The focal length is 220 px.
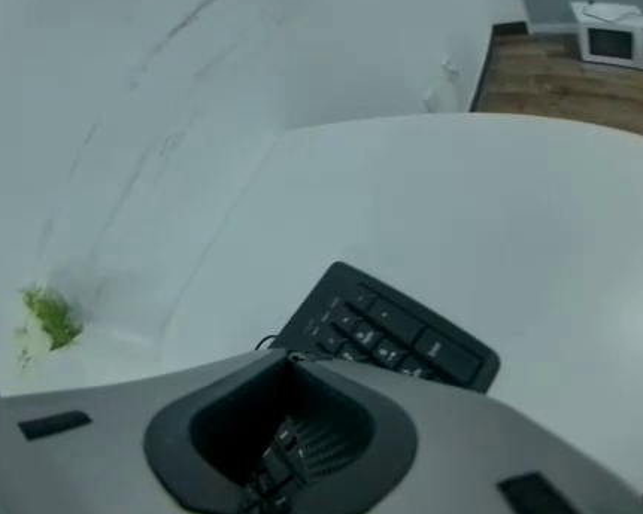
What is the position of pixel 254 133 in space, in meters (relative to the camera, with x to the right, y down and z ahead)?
(-0.139, -0.266, 0.426)

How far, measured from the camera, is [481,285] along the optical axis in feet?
0.478

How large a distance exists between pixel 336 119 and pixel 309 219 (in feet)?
1.331

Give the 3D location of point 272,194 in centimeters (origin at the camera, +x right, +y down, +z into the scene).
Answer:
(-8.3, -10.8, 37.0)

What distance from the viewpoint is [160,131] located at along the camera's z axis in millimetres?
314

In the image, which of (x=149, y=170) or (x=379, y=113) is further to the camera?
(x=379, y=113)

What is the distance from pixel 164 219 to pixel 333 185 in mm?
340

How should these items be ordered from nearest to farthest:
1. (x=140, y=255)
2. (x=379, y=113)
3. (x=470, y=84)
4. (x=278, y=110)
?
(x=140, y=255) → (x=278, y=110) → (x=379, y=113) → (x=470, y=84)

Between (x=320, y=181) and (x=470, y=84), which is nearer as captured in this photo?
(x=320, y=181)

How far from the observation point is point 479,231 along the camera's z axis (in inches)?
6.25

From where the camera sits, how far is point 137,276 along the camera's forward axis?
0.379m

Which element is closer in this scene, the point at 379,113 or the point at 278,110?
the point at 278,110

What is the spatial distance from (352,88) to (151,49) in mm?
502

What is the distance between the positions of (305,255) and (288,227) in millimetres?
62

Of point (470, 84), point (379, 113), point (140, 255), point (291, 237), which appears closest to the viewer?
point (291, 237)

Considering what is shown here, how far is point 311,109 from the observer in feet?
1.589

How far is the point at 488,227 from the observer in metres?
0.155

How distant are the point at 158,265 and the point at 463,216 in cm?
51.3

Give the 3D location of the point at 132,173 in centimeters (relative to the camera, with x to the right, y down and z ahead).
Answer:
(-34.5, -15.2, 30.9)

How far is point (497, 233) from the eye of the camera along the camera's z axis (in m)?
0.149

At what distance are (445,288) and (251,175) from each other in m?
0.434

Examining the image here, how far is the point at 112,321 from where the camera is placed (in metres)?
0.368

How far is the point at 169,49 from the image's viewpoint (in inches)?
10.18
